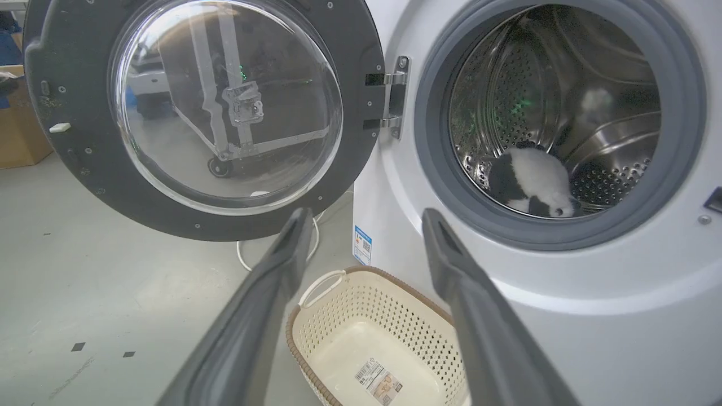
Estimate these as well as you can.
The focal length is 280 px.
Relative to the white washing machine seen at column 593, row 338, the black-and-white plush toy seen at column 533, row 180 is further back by 21.3 cm.
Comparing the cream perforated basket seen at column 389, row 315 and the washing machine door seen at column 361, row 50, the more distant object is the cream perforated basket.
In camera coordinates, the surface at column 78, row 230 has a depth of 87.6 cm.
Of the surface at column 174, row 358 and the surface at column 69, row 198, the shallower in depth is the surface at column 174, row 358.
